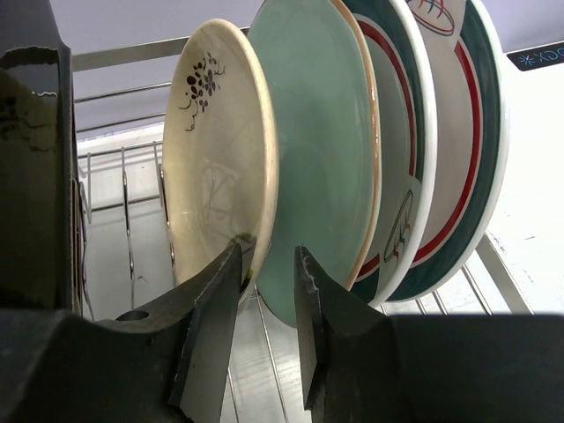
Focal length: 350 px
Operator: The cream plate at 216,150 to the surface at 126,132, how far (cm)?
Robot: They're about 21.2 cm apart.
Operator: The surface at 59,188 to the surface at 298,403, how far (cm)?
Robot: They're about 21.7 cm apart.
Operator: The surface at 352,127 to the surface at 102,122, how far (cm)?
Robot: They're about 29.7 cm apart.
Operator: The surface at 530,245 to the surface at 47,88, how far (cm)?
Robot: They're about 37.3 cm apart.
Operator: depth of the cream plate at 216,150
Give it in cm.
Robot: That's 19.9 cm.
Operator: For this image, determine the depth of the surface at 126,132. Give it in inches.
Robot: It's 14.2 in away.
